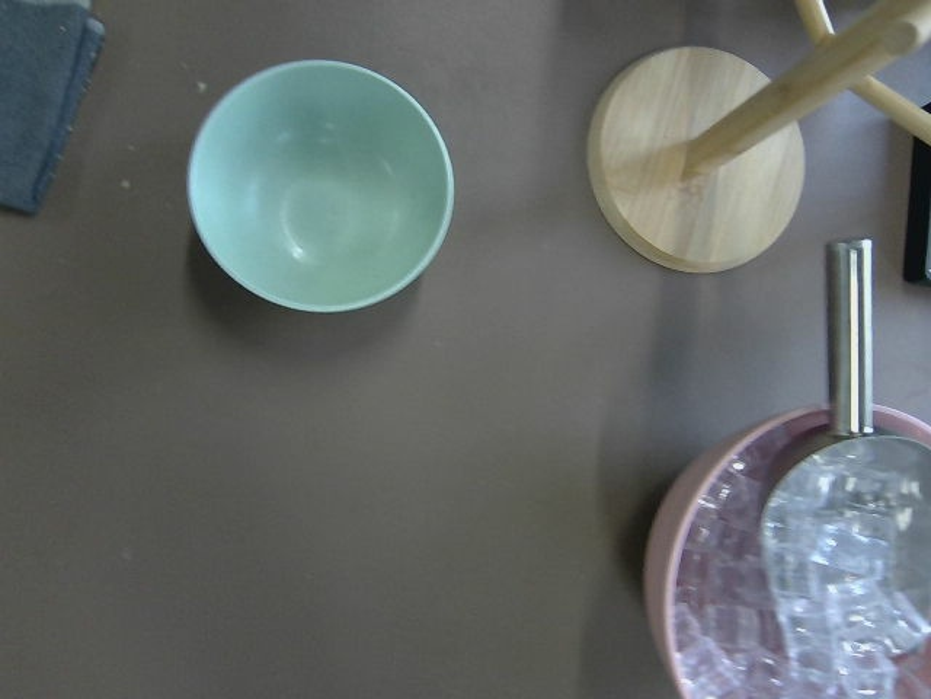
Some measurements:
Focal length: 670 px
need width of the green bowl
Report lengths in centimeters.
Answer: 13.7 cm.
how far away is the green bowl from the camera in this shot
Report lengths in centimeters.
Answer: 39.2 cm.
